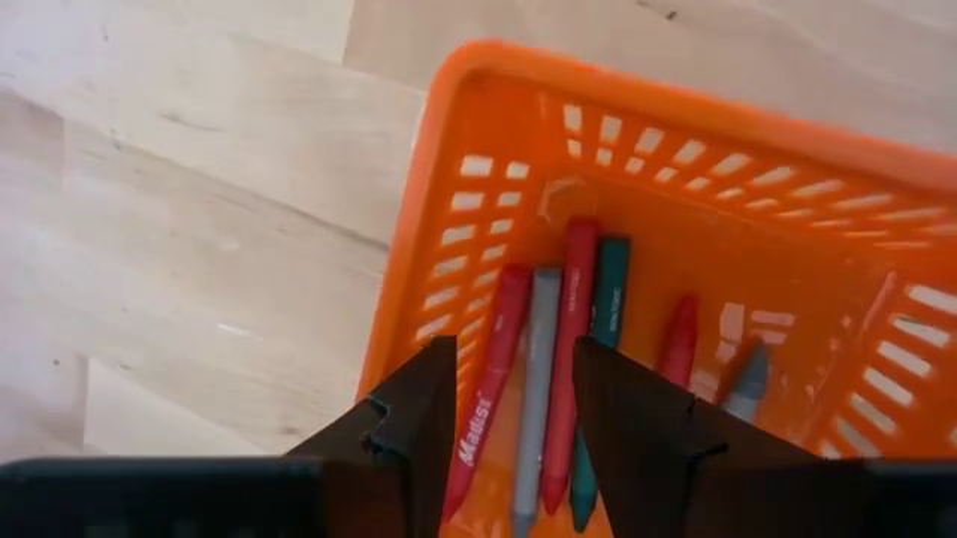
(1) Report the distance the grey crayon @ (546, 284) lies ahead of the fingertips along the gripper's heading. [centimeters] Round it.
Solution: 3 cm or so.
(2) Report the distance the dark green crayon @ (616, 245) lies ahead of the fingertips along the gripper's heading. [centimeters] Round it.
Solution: 2 cm or so.
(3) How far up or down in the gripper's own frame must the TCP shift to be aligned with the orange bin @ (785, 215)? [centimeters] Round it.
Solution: The up/down offset of the orange bin @ (785, 215) from the tool axis, in the tool frame, is 3 cm up.
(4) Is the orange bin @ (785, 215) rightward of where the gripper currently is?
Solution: Yep.
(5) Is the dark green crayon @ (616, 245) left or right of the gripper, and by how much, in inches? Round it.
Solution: 1 in right to line up with the dark green crayon @ (616, 245).
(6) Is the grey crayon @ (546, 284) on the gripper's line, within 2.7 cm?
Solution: Yep.
